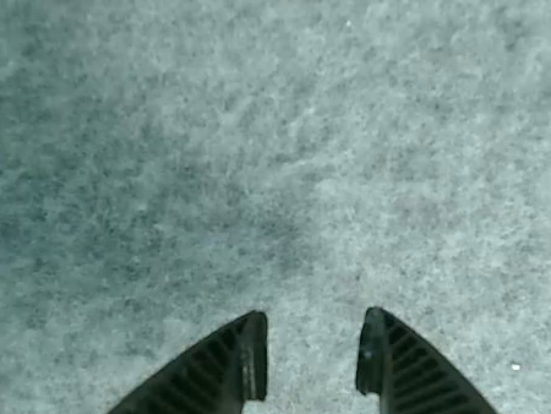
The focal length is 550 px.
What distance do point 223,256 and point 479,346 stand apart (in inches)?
2.86

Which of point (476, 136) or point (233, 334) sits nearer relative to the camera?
point (233, 334)

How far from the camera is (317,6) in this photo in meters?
0.137

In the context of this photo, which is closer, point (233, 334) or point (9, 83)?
point (233, 334)

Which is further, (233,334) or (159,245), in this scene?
(159,245)

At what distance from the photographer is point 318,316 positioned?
14.6 cm

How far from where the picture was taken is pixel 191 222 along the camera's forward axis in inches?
5.66

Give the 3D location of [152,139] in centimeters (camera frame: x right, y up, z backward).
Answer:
(-3.1, 1.7, -14.2)

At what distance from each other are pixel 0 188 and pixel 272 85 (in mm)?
73

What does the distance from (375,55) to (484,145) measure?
3.6 centimetres

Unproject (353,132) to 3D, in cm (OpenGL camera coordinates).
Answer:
(2.0, 1.9, -14.0)

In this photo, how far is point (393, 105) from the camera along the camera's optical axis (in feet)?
0.454

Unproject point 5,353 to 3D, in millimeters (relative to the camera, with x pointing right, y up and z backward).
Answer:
(-71, -39, -150)

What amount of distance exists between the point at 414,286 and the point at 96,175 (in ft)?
0.285

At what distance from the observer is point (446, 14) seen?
0.136 m

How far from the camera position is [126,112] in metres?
0.141

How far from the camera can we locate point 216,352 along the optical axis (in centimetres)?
11.0

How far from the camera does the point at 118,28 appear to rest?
0.458 ft

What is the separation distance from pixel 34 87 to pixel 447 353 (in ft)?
0.413

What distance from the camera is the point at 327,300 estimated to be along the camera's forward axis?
145mm
